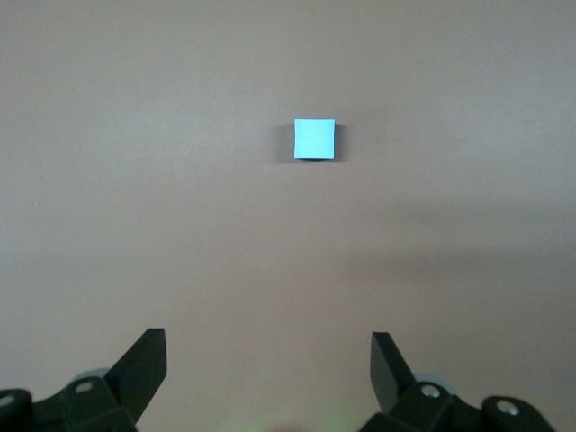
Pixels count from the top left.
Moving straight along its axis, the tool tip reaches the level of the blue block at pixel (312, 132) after 15 in.
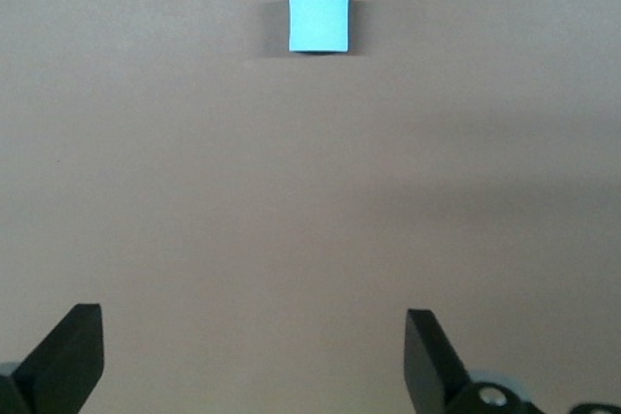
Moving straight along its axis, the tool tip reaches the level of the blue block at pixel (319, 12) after 15 in.
